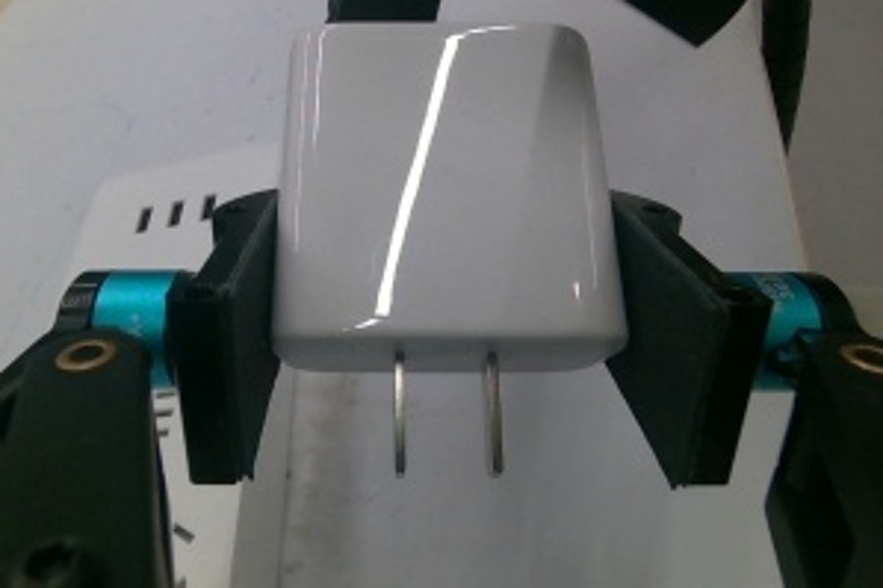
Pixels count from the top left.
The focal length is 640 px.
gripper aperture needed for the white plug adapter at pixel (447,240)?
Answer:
4.7 centimeters
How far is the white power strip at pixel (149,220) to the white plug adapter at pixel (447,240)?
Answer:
19.4 centimeters
